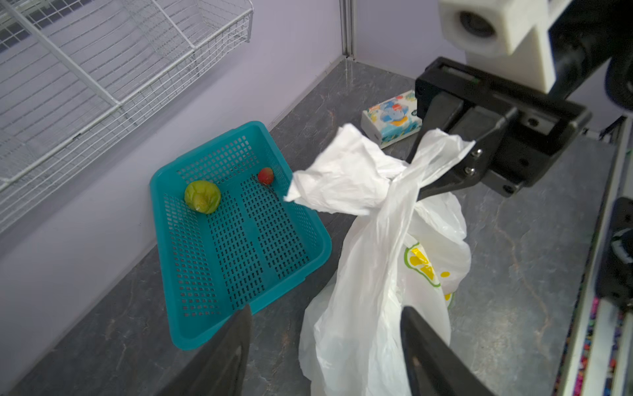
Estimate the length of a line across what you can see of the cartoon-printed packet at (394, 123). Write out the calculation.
Actual size ≈ 9.2 cm
Edge pixels: (384, 102), (402, 138)
Apparent size = √((402 − 384)² + (138 − 102)²) = 40 px
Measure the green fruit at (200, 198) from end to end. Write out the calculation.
Actual size ≈ 7.0 cm
Edge pixels: (196, 210), (208, 181)
Apparent size = √((208 − 196)² + (210 − 181)²) = 31 px
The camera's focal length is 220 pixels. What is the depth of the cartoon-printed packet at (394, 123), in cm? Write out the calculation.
Distance from the camera = focal length × actual size / apparent size = 220 × 9.2 / 40 = 50.6 cm
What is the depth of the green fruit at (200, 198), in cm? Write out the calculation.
Distance from the camera = focal length × actual size / apparent size = 220 × 7.0 / 31 = 49.7 cm
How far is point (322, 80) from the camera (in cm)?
71.7
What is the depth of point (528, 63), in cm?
12.1
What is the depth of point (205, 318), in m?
0.372
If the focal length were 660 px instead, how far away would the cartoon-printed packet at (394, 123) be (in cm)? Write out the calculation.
Distance from the camera = focal length × actual size / apparent size = 660 × 9.2 / 40 = 151.8 cm
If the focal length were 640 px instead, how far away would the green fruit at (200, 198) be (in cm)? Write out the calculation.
Distance from the camera = focal length × actual size / apparent size = 640 × 7.0 / 31 = 144.5 cm
